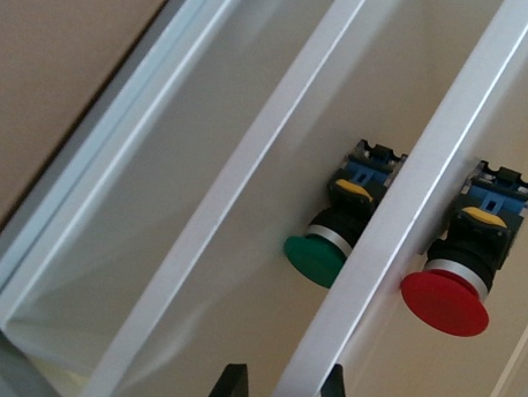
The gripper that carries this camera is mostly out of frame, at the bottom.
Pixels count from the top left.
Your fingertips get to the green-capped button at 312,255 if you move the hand 0.012m right, 0.040m up and 0.060m forward.
